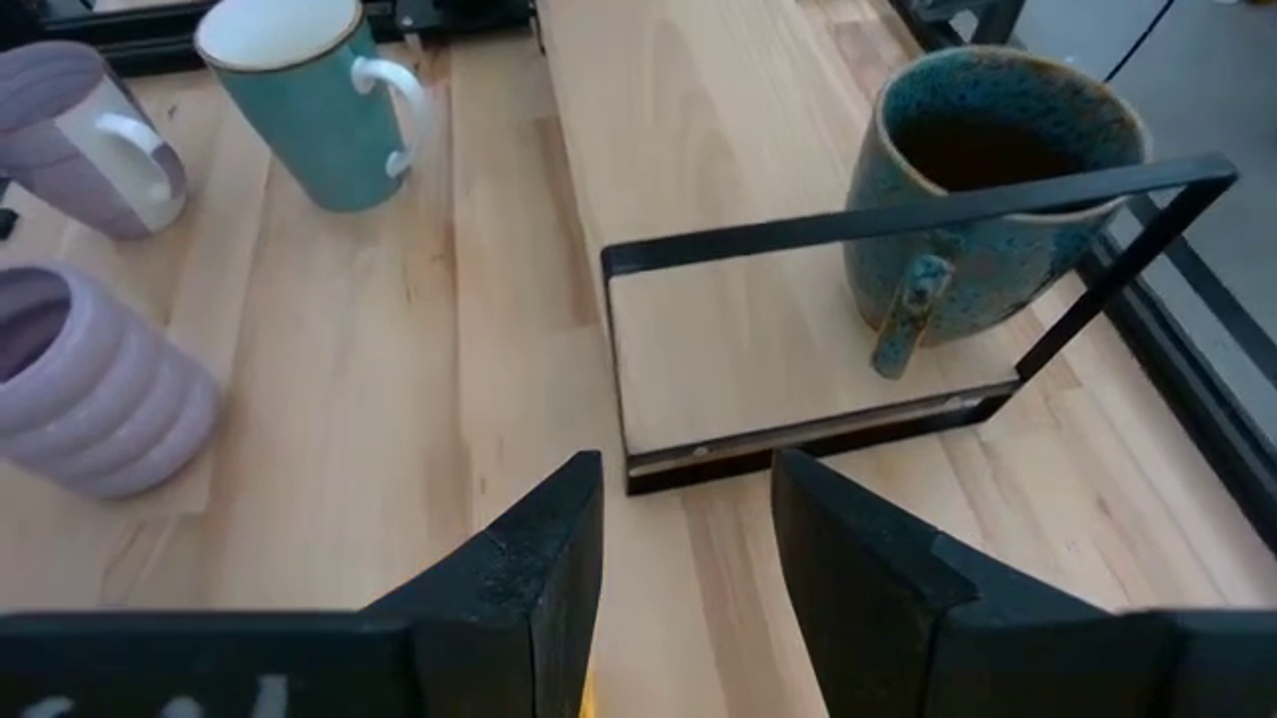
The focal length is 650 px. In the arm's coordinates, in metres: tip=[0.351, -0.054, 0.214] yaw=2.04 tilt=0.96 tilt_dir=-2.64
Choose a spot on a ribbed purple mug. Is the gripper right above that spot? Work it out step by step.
Ribbed purple mug: pixel (108, 397)
Where the gripper would land: (680, 684)
Gap right in the picture ≈ -0.260 m
Gap up in the picture ≈ 0.108 m
Picture right, in the arm's axes = (cos(yaw), sin(yaw)) = (cos(2.04), sin(2.04)) = (-0.452, 0.892)
Picture up, in the arm's axes = (-sin(yaw), cos(yaw)) = (-0.892, -0.452)
Move = gap right × picture right + gap up × picture up = -0.260 × (-0.452, 0.892) + 0.108 × (-0.892, -0.452) = (0.021, -0.281) m
Goal = tip + move = (0.351, -0.054) + (0.021, -0.281) = (0.372, -0.335) m
Distance to move = √(0.021² + (-0.281)²) = 0.282 m
Lined up (within 0.02 m)? 0.282 ≥ 0.02, so no
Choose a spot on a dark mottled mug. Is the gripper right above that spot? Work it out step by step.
Dark mottled mug: pixel (994, 118)
Where the gripper would land: (680, 684)
Gap right in the picture ≈ 0.144 m
Gap up in the picture ≈ 0.205 m
Picture right, in the arm's axes = (cos(yaw), sin(yaw)) = (cos(2.04), sin(2.04)) = (-0.452, 0.892)
Picture up, in the arm's axes = (-sin(yaw), cos(yaw)) = (-0.892, -0.452)
Move = gap right × picture right + gap up × picture up = 0.144 × (-0.452, 0.892) + 0.205 × (-0.892, -0.452) = (-0.248, 0.036) m
Goal = tip + move = (0.351, -0.054) + (-0.248, 0.036) = (0.103, -0.018) m
Distance to move = √((-0.248)² + 0.036²) = 0.251 m
Lined up (within 0.02 m)? 0.251 ≥ 0.02, so no
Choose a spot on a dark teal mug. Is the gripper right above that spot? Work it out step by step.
Dark teal mug: pixel (286, 48)
Where the gripper would land: (680, 684)
Gap right in the picture ≈ -0.212 m
Gap up in the picture ≈ 0.305 m
Picture right, in the arm's axes = (cos(yaw), sin(yaw)) = (cos(2.04), sin(2.04)) = (-0.452, 0.892)
Picture up, in the arm's axes = (-sin(yaw), cos(yaw)) = (-0.892, -0.452)
Move = gap right × picture right + gap up × picture up = -0.212 × (-0.452, 0.892) + 0.305 × (-0.892, -0.452) = (-0.176, -0.327) m
Goal = tip + move = (0.351, -0.054) + (-0.176, -0.327) = (0.175, -0.381) m
Distance to move = √((-0.176)² + (-0.327)²) = 0.371 m
Lined up (within 0.02 m)? 0.371 ≥ 0.02, so no
